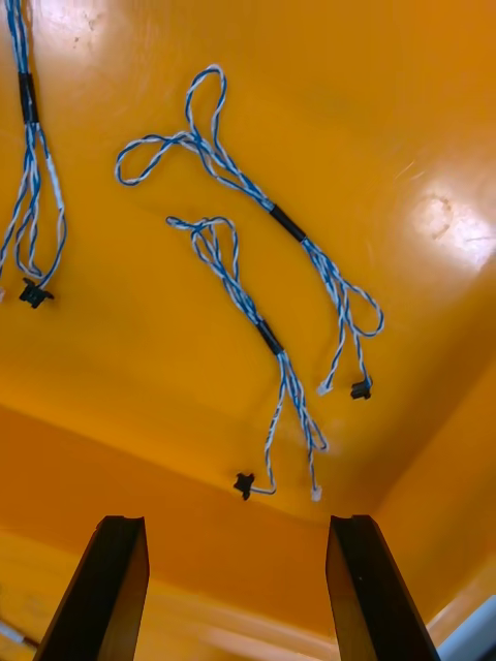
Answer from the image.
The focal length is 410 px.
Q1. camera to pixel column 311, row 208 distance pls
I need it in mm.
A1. 182 mm

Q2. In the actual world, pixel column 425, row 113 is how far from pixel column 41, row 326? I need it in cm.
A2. 20.0 cm

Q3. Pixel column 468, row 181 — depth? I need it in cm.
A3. 17.8 cm

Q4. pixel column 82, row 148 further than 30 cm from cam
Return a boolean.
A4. false

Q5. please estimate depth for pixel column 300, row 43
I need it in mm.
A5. 158 mm

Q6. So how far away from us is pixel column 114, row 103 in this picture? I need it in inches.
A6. 6.5 in

